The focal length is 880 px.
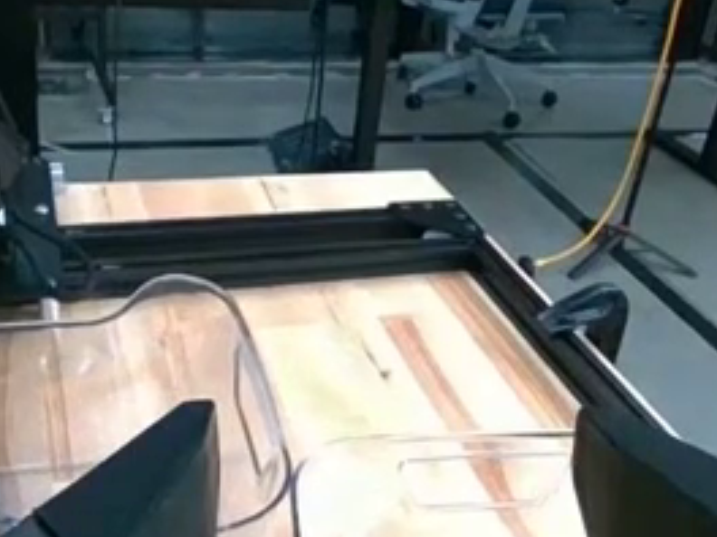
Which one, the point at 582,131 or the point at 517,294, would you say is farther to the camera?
the point at 582,131

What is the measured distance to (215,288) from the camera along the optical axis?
60.1cm

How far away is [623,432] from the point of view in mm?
95

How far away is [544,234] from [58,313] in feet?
7.314

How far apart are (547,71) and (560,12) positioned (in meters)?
0.269

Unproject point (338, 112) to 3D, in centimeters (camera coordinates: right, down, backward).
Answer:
(-7.4, -55.4, -313.5)

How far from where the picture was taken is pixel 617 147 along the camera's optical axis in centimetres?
333.2

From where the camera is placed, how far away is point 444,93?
3.495 meters

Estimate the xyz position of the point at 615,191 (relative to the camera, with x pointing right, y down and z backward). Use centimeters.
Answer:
(86.7, -26.1, -299.5)

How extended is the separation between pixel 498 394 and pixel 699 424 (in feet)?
5.130

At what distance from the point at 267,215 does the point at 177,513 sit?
623mm

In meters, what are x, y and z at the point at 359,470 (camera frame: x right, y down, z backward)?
(0.001, 0.110, -0.474)

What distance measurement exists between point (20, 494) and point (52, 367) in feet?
0.344

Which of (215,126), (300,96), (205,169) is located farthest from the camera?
(300,96)

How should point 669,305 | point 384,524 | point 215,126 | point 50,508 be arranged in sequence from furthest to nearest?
point 215,126 > point 669,305 > point 384,524 > point 50,508

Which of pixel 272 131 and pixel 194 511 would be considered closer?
pixel 194 511

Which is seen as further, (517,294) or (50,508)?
(517,294)

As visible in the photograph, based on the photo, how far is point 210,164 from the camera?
2.736 metres

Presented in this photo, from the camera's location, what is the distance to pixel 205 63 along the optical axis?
11.473ft

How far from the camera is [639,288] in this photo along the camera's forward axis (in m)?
2.425

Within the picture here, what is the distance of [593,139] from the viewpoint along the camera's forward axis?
3.392m

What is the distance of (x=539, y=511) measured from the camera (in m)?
0.463

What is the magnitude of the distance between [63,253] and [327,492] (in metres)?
0.269
